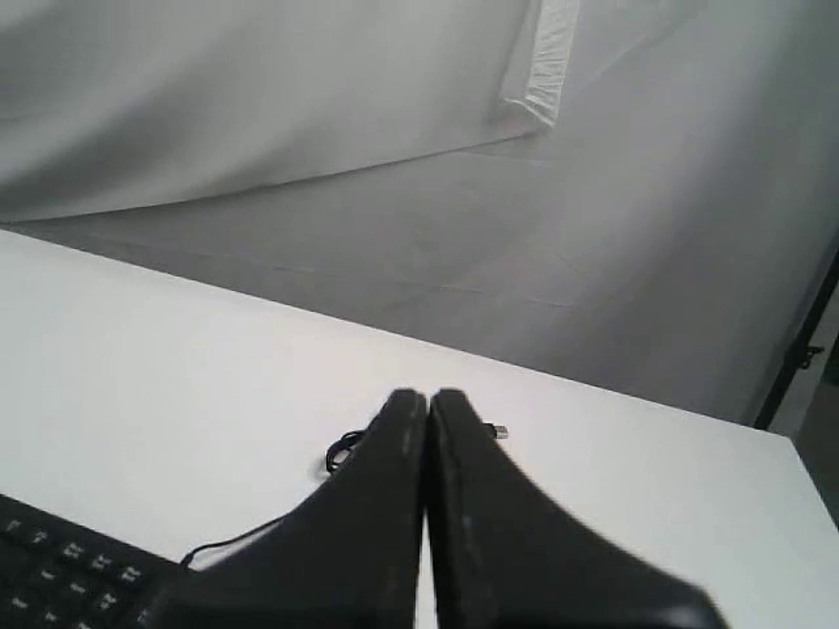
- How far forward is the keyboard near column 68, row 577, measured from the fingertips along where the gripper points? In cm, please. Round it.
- 17 cm.
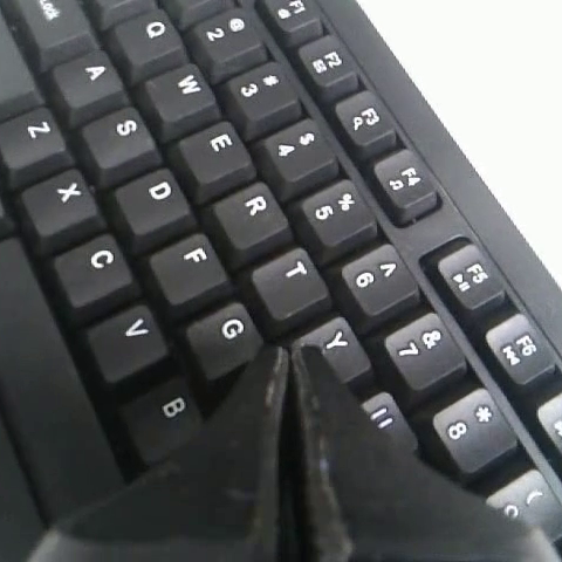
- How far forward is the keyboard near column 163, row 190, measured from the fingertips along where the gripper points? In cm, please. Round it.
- 3 cm.
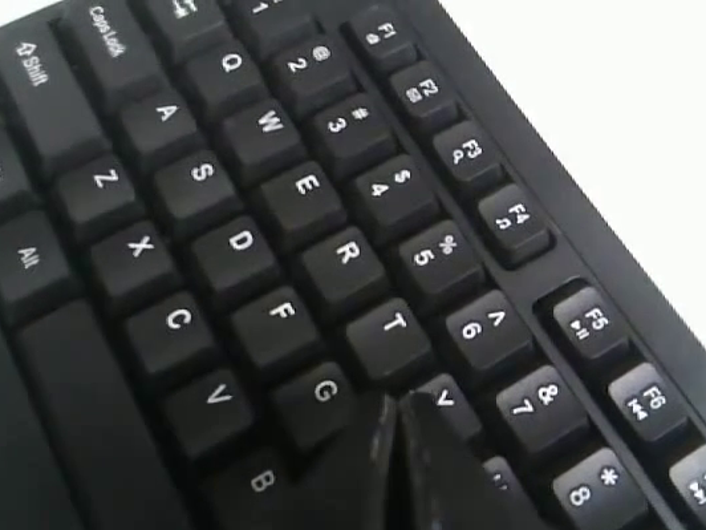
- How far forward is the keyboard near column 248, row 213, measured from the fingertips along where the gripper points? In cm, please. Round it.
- 4 cm.
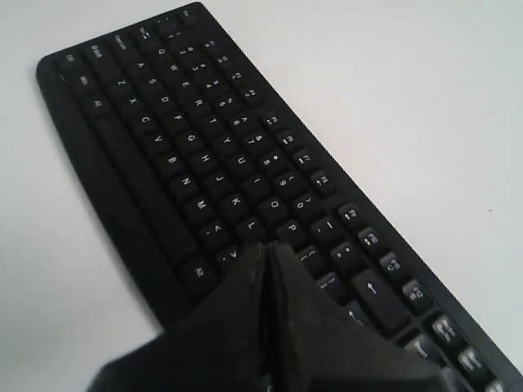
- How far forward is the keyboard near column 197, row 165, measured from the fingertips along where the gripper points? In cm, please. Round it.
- 14 cm.
